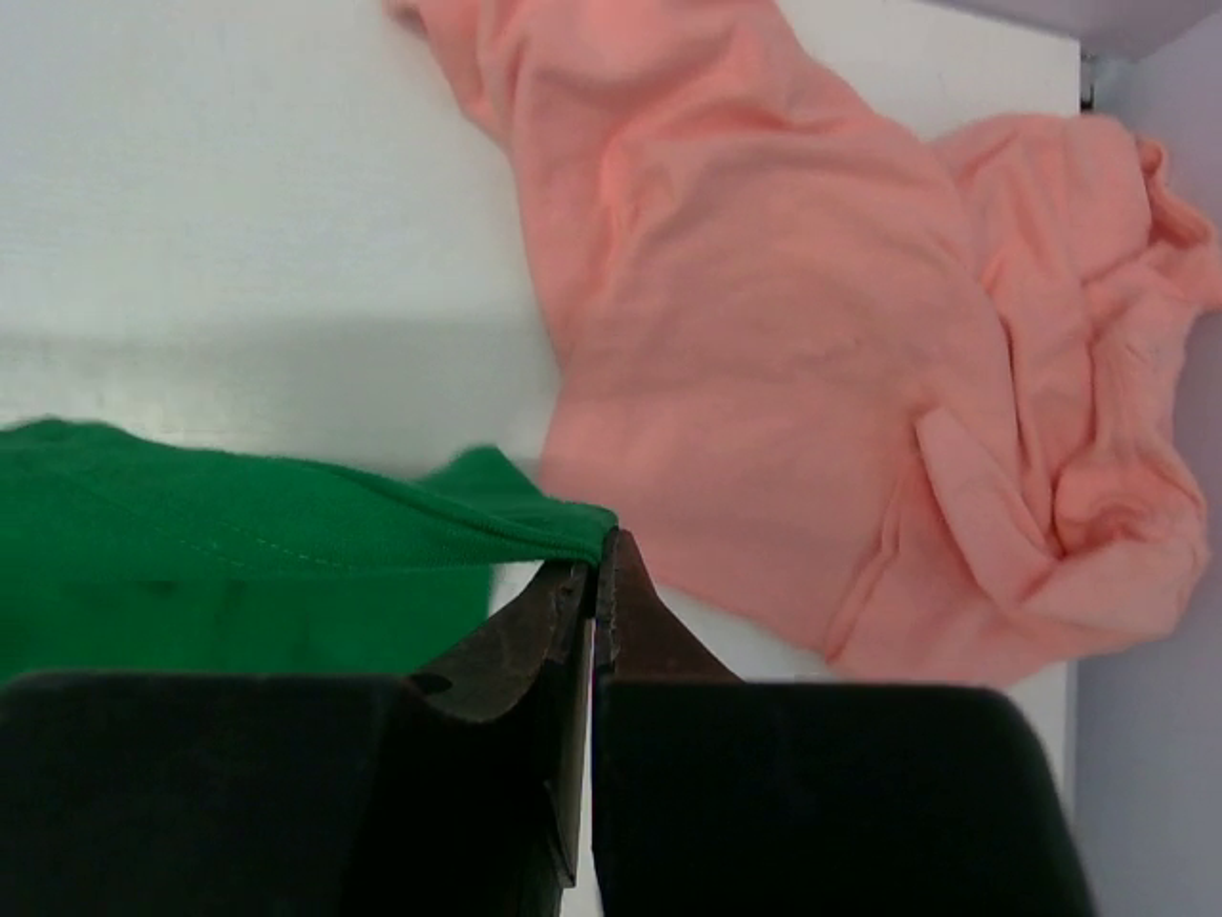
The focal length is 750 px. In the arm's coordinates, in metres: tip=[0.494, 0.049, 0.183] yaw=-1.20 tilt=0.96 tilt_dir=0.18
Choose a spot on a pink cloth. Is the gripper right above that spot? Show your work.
Pink cloth: pixel (871, 362)
Spot straight below the gripper: (513, 522)
Gap right in the image ≈ 0.158 m
Gap up in the image ≈ 0.072 m
Image right, in the arm's axes = (cos(yaw), sin(yaw)) = (cos(-1.20), sin(-1.20)) = (0.362, -0.932)
Image up, in the arm's axes = (-sin(yaw), cos(yaw)) = (0.932, 0.362)
Move = gap right × image right + gap up × image up = 0.158 × (0.362, -0.932) + 0.072 × (0.932, 0.362) = (0.124, -0.121) m
Target = tip + move = (0.494, 0.049) + (0.124, -0.121) = (0.618, -0.072) m
Length of the move = √(0.124² + (-0.121)²) = 0.173 m
Lined up (within 0.02 m)? 0.173 ≥ 0.02, so no
